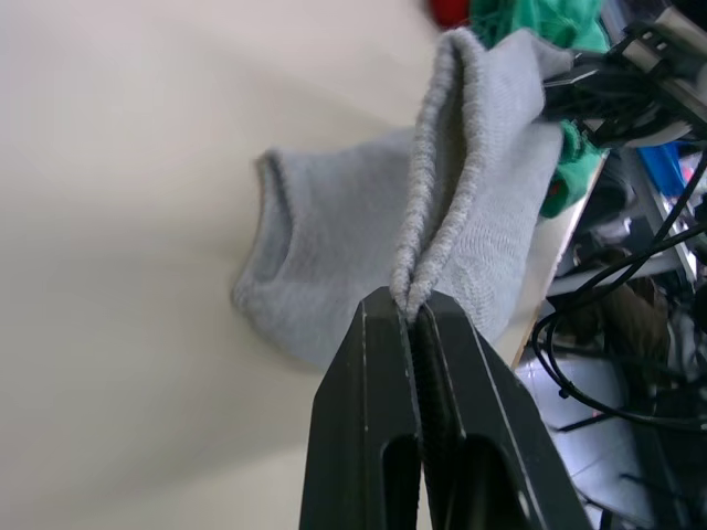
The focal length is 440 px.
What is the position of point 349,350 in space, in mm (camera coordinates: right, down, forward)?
(-1, 14, 71)

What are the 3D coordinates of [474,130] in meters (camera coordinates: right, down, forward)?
(0.029, -0.032, 0.103)

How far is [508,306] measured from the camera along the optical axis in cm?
14.1

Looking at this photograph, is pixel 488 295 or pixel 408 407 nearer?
pixel 408 407

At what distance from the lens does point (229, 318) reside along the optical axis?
164mm

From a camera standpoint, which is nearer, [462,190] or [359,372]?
[359,372]

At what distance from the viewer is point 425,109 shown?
9.9 cm

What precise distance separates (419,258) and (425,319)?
0.055ft

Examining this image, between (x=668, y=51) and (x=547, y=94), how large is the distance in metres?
0.070

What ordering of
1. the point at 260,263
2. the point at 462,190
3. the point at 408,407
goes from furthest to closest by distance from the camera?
the point at 260,263 > the point at 462,190 > the point at 408,407

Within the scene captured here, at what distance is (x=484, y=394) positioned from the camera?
0.062m

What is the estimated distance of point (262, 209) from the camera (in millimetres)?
184

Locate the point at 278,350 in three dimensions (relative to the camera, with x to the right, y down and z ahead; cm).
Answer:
(-3.0, 3.4, 17.1)

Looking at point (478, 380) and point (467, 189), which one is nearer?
point (478, 380)

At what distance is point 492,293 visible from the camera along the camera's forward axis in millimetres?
126

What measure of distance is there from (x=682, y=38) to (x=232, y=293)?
248mm

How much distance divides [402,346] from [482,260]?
60mm

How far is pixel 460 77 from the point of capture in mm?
104

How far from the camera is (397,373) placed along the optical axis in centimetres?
6.5

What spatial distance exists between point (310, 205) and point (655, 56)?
190 millimetres

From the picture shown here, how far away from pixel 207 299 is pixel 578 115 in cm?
20.7

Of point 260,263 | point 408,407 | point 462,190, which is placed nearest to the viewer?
point 408,407

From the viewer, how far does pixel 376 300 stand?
0.273 feet
